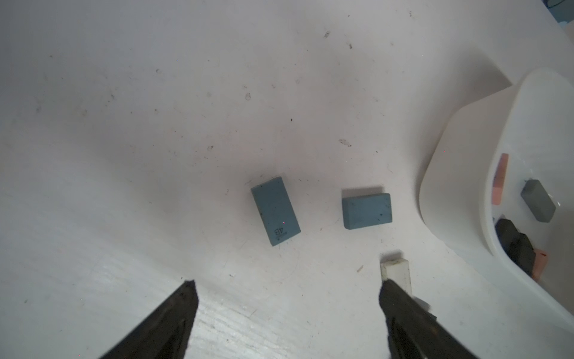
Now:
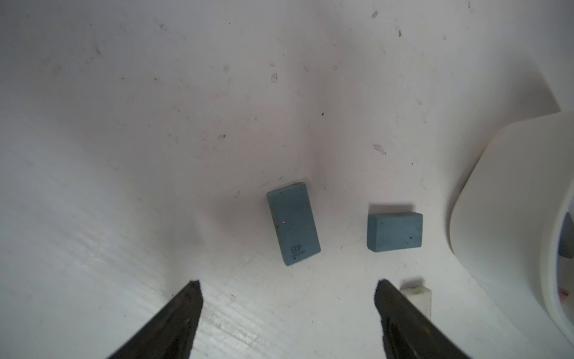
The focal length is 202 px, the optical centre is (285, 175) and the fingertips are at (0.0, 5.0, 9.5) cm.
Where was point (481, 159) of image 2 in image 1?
[440, 141]
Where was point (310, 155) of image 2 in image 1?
[285, 154]
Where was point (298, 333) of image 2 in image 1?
[290, 306]
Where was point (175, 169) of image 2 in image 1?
[175, 177]
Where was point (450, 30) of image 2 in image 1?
[396, 37]
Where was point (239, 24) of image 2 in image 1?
[216, 59]
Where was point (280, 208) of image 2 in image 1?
[262, 199]
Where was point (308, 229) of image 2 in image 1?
[287, 214]
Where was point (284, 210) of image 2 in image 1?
[265, 201]
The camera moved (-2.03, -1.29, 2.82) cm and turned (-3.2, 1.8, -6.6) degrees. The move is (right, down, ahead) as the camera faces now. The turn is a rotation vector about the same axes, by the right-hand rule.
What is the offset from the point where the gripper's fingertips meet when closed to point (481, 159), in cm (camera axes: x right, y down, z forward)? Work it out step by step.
Match in image 1: (440, 141)
Lens distortion: small
Without the rotation = (440, 141) rotated by (3.2, -1.8, 6.6) degrees = (435, 148)
Shift in x = 435 - 481 = -46 px
Pixels from centre = 435 - 285 = 150 px
Depth = (focal length * move right - pixels from centre * move ahead) / shift = (202 * (-2.03) - 150 * 2.82) / (-46) = (-410.06 - 423) / (-46) = -833.06 / (-46) = 18.1 cm
Right of the camera = (x - centre x) * depth / focal length = (481 - 285) * 18.1 / 202 = 17.6 cm
Down from the camera = (y - centre y) * depth / focal length = (159 - 175) * 18.1 / 202 = -1.4 cm
Offset = (right, down, depth) - fingertips = (17.6, -1.4, 18.1) - (0.0, 5.0, 9.5) = (17.6, -6.4, 8.6) cm
Between the fingers? no
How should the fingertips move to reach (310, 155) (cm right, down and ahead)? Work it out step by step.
Match in image 1: (285, 154)
Lens distortion: small
Without the rotation = (285, 154) rotated by (3.2, -1.8, 6.6) degrees = (282, 142)
Shift in x = 282 - 310 = -28 px
Pixels from centre = 282 - 285 = -3 px
Depth = (focal length * move right - pixels from centre * move ahead) / shift = (202 * (-2.03) - (-3) * 2.82) / (-28) = (-410.06 - (-8.46)) / (-28) = -401.6 / (-28) = 14.3 cm
Right of the camera = (x - centre x) * depth / focal length = (310 - 285) * 14.3 / 202 = 1.8 cm
Down from the camera = (y - centre y) * depth / focal length = (155 - 175) * 14.3 / 202 = -1.4 cm
Offset = (right, down, depth) - fingertips = (1.8, -1.4, 14.3) - (0.0, 5.0, 9.5) = (1.8, -6.4, 4.8) cm
Between the fingers? no
